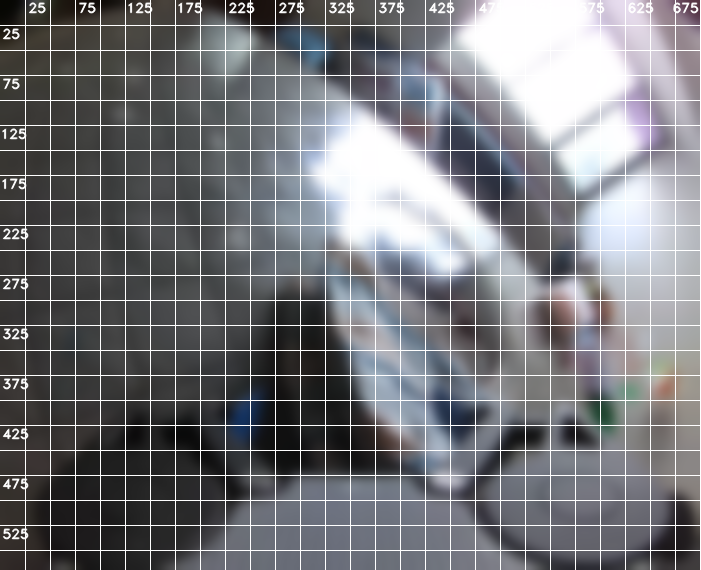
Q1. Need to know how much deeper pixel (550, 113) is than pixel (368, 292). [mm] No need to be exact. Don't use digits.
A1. one thousand eight hundred twenty-six millimetres

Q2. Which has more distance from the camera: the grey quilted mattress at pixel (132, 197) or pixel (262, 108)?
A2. pixel (262, 108)

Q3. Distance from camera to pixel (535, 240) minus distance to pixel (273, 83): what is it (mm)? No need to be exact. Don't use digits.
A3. one thousand five hundred eighty-seven millimetres

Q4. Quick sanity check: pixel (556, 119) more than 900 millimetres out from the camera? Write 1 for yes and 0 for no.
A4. 1

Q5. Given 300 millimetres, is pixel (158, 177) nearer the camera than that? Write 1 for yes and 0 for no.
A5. 1

